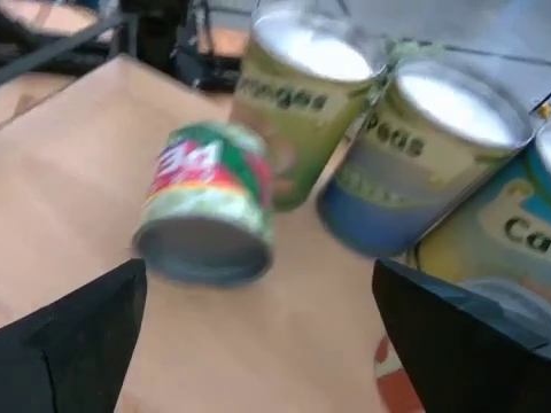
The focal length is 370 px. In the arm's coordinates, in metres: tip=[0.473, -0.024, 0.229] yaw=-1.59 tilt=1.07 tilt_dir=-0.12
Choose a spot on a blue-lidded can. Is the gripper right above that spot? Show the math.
Blue-lidded can: pixel (520, 234)
Going straight down, the gripper lands at: (218, 363)
Error right in the picture ≈ 0.121 m
Error up in the picture ≈ 0.039 m
Picture right, in the arm's axes = (cos(yaw), sin(yaw)) = (cos(-1.59), sin(-1.59)) = (-0.019, -1.000)
Picture up, in the arm's axes = (-sin(yaw), cos(yaw)) = (1.000, -0.019)
Move = error right * picture right + error up * picture up = 0.121 * (-0.019, -1.000) + 0.039 * (1.000, -0.019) = (0.037, -0.122) m
Target = tip + move = (0.473, -0.024) + (0.037, -0.122) = (0.510, -0.146) m
Length of the move = sqrt(0.037^2 + (-0.122)^2) = 0.127 m
Lined up (within 0.02 m)? 0.127 >= 0.02, so no
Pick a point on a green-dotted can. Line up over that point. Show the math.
Green-dotted can: pixel (203, 234)
Going straight down, the gripper lands at: (218, 363)
Error right in the picture ≈ -0.015 m
Error up in the picture ≈ 0.044 m
Picture right, in the arm's axes = (cos(yaw), sin(yaw)) = (cos(-1.59), sin(-1.59)) = (-0.019, -1.000)
Picture up, in the arm's axes = (-sin(yaw), cos(yaw)) = (1.000, -0.019)
Move = error right * picture right + error up * picture up = -0.015 * (-0.019, -1.000) + 0.044 * (1.000, -0.019) = (0.044, 0.014) m
Target = tip + move = (0.473, -0.024) + (0.044, 0.014) = (0.517, -0.010) m
Length of the move = sqrt(0.044^2 + 0.014^2) = 0.046 m
Lined up before moving (within 0.02 m)? 0.046 >= 0.02, so no
